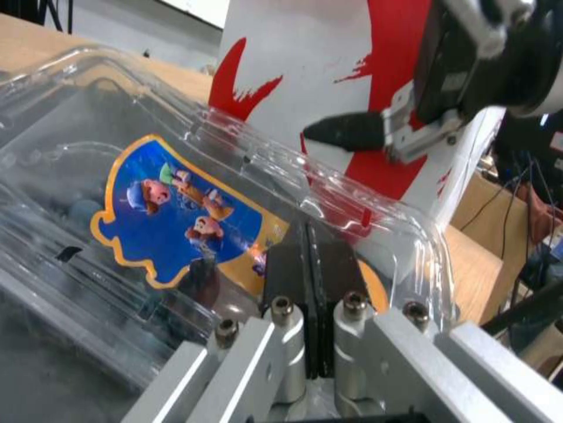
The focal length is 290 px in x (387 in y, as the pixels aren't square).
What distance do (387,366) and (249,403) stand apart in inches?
1.59

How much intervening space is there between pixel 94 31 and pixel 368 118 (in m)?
2.773

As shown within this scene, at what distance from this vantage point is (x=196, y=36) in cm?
286.6

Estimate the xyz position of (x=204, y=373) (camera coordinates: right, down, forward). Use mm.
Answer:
(-22, 34, 81)

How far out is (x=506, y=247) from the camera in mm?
1263

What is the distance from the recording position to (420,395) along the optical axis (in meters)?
0.070

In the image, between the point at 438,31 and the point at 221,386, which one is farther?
the point at 438,31

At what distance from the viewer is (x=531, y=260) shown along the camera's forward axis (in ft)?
4.346

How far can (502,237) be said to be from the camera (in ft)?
4.164

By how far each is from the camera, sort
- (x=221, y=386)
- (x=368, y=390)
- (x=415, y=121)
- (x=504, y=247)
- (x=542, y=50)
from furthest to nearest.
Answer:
(x=504, y=247) > (x=415, y=121) > (x=542, y=50) > (x=368, y=390) > (x=221, y=386)

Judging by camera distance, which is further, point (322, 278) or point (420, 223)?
point (420, 223)

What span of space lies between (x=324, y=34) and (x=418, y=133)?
106 millimetres

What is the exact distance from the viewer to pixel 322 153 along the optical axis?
27.1cm

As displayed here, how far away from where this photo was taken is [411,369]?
72mm

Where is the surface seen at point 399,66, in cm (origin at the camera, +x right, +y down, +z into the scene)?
(9.2, -8.6, 22.0)

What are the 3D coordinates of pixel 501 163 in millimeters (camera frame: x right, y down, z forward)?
(1085, -186, 1393)

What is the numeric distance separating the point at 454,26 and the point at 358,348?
0.427 feet

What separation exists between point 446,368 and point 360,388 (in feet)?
0.111

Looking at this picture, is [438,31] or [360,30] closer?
[438,31]

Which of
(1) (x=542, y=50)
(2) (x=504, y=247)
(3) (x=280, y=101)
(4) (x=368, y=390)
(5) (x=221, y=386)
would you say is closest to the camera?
(5) (x=221, y=386)

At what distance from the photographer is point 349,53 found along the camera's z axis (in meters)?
0.239

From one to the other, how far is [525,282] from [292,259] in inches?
67.32

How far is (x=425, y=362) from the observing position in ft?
0.235
